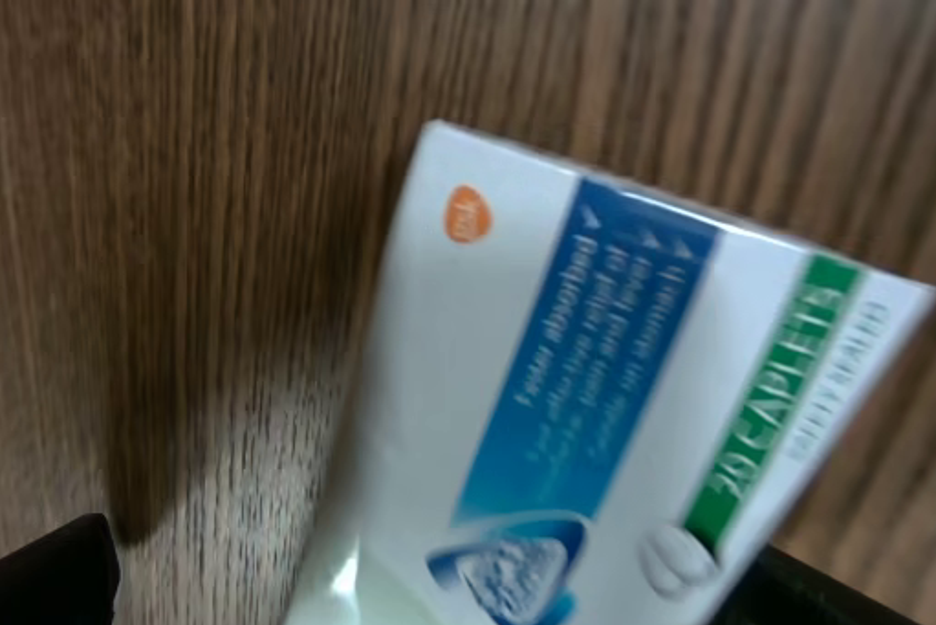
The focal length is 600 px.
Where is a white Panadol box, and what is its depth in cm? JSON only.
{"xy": [631, 350], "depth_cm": 5.7}
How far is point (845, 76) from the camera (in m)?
0.074
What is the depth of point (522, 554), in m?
0.065
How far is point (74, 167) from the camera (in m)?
0.081
